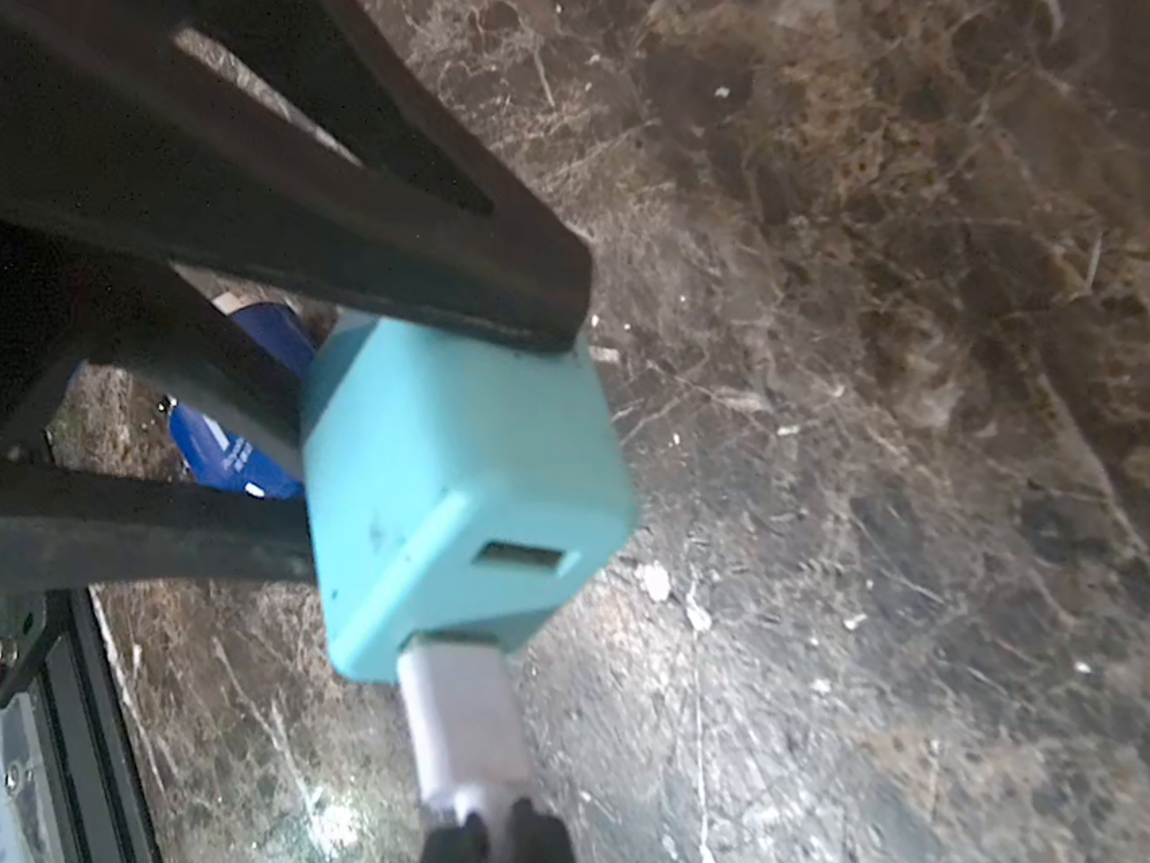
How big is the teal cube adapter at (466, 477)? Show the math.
Real span ≈ 3.5 cm
Opposite edges: (447, 334), (490, 642)
Apparent span = √((490 - 447)² + (642 - 334)²) = 311 px
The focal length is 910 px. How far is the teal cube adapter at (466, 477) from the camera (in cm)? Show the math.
Depth = focal length · real span / apparent span = 910 · 3.5 / 311 = 10.2 cm
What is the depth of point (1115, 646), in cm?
14.8
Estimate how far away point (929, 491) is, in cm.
16.9
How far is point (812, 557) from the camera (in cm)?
18.2
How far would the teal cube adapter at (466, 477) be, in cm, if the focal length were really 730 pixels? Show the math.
Depth = focal length · real span / apparent span = 730 · 3.5 / 311 = 8.2 cm
